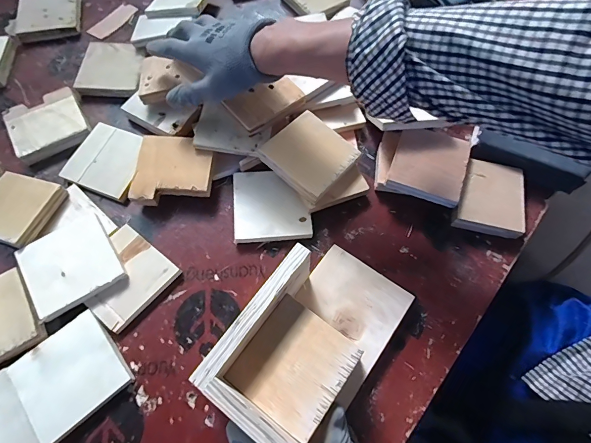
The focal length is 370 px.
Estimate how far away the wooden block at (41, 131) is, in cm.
49.1
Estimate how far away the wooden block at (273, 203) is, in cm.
44.3
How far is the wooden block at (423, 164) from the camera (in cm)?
45.5
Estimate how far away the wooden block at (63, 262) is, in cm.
40.3
